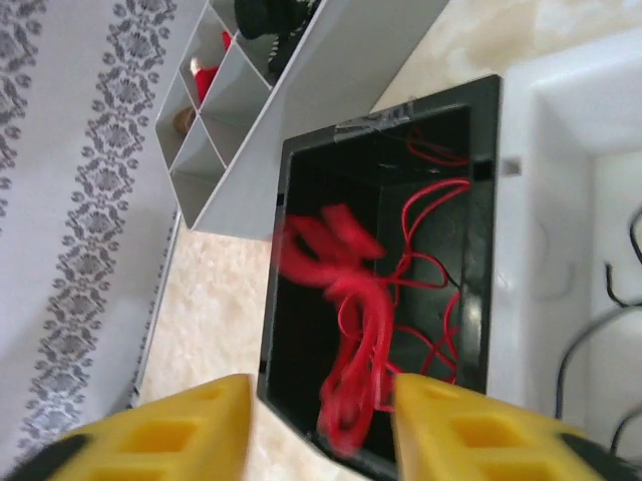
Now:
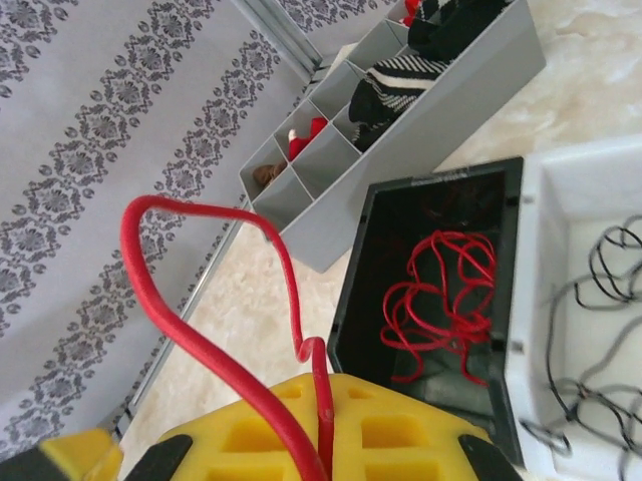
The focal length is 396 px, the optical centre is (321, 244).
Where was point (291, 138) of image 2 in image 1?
[194, 72]
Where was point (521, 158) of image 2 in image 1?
[496, 78]
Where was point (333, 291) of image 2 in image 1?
hidden
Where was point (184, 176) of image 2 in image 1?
[114, 133]
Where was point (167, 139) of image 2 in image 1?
[75, 92]
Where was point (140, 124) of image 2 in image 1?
[33, 82]
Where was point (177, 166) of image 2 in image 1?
[101, 123]
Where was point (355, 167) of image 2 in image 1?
[266, 113]
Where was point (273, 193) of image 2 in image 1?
[191, 154]
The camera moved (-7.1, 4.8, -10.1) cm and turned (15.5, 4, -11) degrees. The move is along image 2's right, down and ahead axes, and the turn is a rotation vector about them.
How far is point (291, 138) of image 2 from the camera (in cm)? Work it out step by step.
Match in image 1: (194, 72)
Lens distortion: small
Without the rotation = (194, 72) rotated by (-15.5, -4, 11) degrees = (198, 164)
Parallax in x = 198 - 291 = -93 px
Pixels from centre = 198 - 321 = -123 px
Depth = (focal length · move right - pixels from centre · move ahead) / parallax = (396 · (-7.1) - (-123) · (-10.1)) / (-93) = (-2811.6 - 1242.3) / (-93) = -4053.9 / (-93) = 43.6 cm
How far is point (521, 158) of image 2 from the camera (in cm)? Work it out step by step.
Match in image 1: (496, 78)
Lens distortion: small
Without the rotation = (496, 78) rotated by (-15.5, -4, 11) degrees = (471, 226)
Parallax in y = 226 - 158 = 68 px
Pixels from centre = 226 - 244 = -18 px
Depth = (focal length · move down - pixels from centre · move ahead) / parallax = (396 · 4.8 - (-18) · (-10.1)) / 68 = (1900.8 - 181.8) / 68 = 1719 / 68 = 25.3 cm
